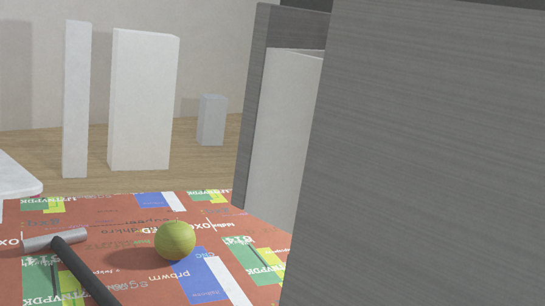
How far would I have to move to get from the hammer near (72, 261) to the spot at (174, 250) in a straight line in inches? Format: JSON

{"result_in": 6.7}

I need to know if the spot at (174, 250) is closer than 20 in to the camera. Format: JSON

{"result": false}

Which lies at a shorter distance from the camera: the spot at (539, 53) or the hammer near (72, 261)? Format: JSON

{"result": "spot at (539, 53)"}

